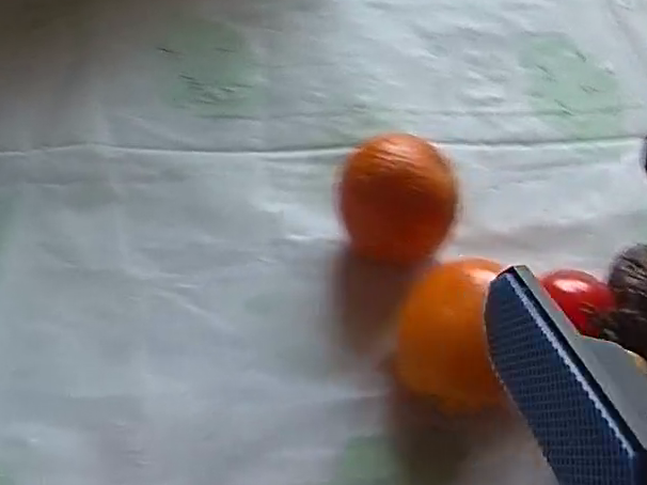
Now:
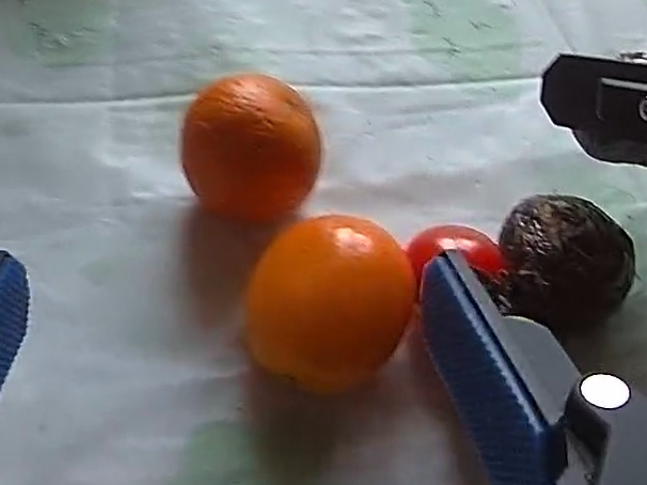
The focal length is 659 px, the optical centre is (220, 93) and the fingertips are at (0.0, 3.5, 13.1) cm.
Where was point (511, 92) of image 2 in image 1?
[615, 151]
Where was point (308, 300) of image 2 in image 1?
[449, 331]
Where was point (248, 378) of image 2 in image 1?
[392, 398]
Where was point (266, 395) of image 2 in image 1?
[408, 413]
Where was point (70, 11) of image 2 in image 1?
[221, 66]
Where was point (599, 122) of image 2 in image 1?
out of view
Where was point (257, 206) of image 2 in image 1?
[406, 250]
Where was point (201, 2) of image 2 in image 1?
[342, 63]
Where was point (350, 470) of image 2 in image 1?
[477, 479]
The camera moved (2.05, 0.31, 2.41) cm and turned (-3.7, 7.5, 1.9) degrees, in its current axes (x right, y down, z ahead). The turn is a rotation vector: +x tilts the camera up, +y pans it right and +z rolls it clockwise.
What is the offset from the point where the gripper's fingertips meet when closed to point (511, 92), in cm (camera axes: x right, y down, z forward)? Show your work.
Match in image 1: (615, 151)
Lens distortion: too large to triangulate
Depth by eye ≈ 21.2 cm
Right of the camera ≈ 10.1 cm
Down from the camera ≈ 0.0 cm
From the fingertips = (right, down, depth) - fingertips = (10.1, 0.0, 21.2) - (0.0, 3.5, 13.1) = (10.1, -3.5, 8.1) cm
Between the fingers? no
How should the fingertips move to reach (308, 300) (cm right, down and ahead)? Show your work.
Match in image 1: (449, 331)
Lens distortion: too large to triangulate
Depth by eye ≈ 12.9 cm
Right of the camera ≈ 1.8 cm
Down from the camera ≈ 4.2 cm
From the fingertips = (right, down, depth) - fingertips = (1.8, 4.2, 12.9) - (0.0, 3.5, 13.1) = (1.8, 0.7, -0.2) cm
Between the fingers? yes
